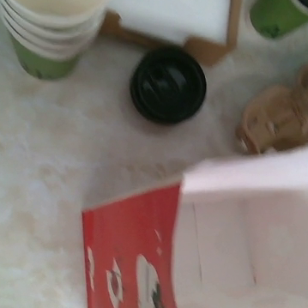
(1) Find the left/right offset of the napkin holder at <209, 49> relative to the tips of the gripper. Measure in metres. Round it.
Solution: 0.08 m to the right
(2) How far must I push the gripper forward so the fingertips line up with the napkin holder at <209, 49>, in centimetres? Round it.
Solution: ~36 cm
